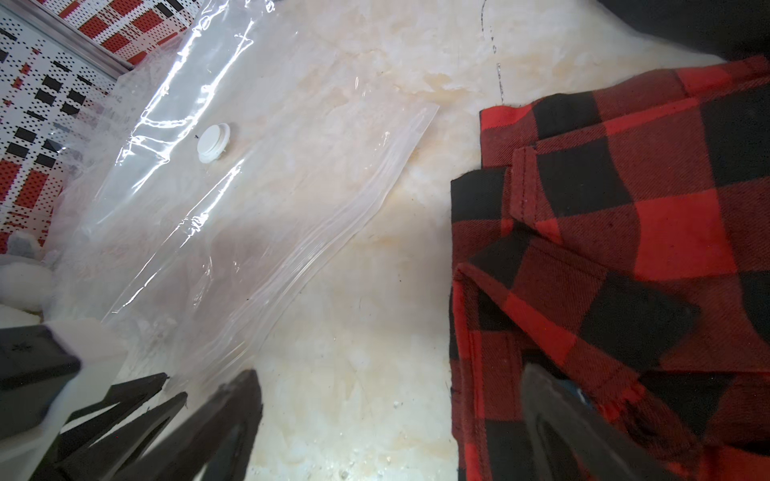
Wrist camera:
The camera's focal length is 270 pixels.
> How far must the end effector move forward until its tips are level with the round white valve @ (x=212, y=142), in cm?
32.0 cm
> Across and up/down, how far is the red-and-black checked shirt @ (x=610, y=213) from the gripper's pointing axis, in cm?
11.7 cm right and 3.5 cm up
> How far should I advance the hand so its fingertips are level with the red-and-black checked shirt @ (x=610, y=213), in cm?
7.0 cm
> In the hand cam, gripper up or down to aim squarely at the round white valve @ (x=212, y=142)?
up
